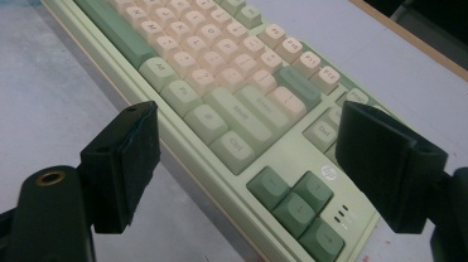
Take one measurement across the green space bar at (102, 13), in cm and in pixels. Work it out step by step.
Real size ≈ 1.7 cm
Endpoints: (94, 22), (110, 6)
Size in pixels = sqrt((110 - 94)^2 + (22 - 6)^2) = 23 px
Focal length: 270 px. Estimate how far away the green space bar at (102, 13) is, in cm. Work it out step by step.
Distance = focal length * real size / size in pixels = 270 * 1.7 / 23 = 20.0 cm
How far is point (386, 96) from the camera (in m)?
0.286
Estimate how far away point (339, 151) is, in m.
0.098
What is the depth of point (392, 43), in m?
0.366
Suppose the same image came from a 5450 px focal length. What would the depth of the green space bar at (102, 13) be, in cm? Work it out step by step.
Distance = focal length * real size / size in pixels = 5450 * 1.7 / 23 = 402.8 cm
